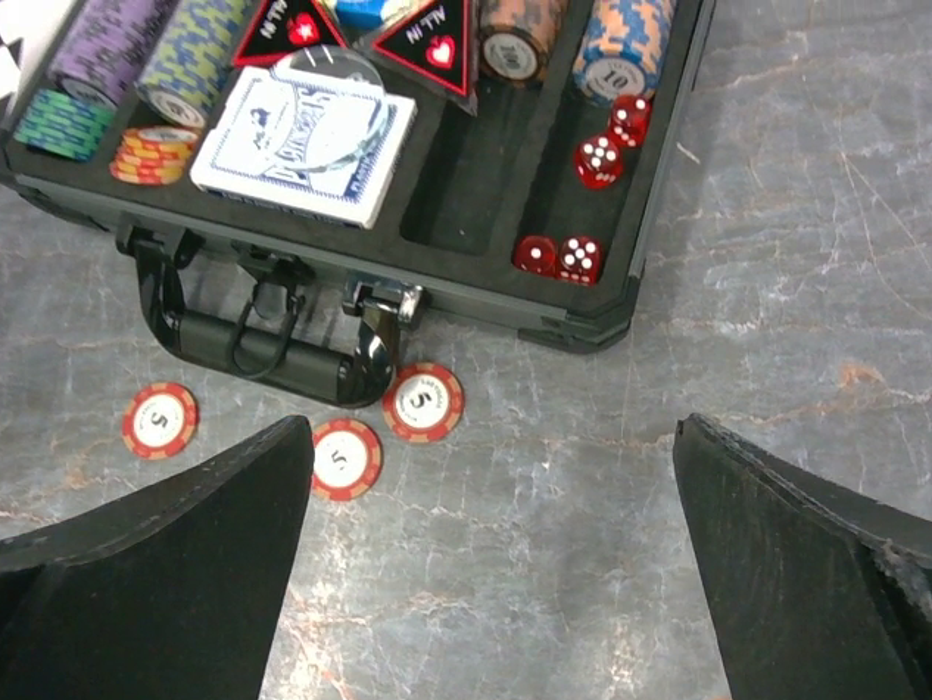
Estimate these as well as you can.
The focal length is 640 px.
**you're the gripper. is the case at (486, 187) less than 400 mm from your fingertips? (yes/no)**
Yes

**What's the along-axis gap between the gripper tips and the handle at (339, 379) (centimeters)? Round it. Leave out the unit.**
10

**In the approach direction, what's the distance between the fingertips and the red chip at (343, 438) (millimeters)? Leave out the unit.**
83

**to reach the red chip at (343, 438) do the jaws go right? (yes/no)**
No

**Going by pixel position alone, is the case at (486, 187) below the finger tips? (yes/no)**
No

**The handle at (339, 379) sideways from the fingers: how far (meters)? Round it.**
0.07 to the left

